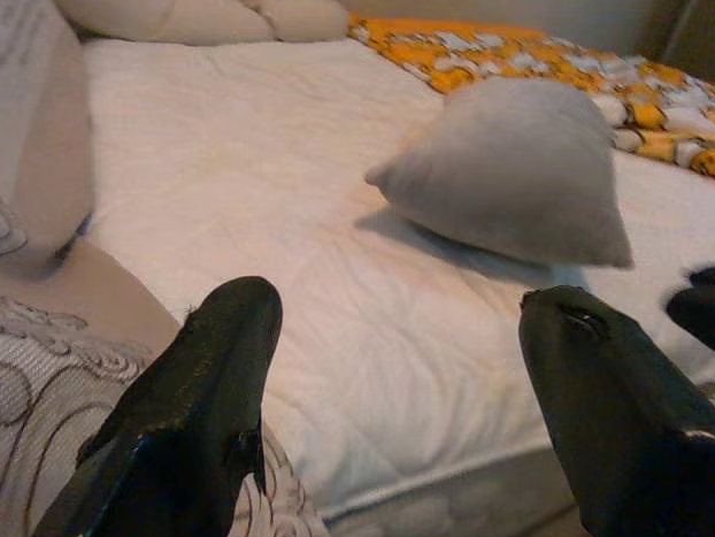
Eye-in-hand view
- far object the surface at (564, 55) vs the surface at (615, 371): The surface at (564, 55)
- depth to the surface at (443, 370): 41 centimetres
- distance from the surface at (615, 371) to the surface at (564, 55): 161 centimetres
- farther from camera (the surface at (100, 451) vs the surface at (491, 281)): The surface at (491, 281)
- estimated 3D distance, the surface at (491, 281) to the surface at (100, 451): 48 centimetres
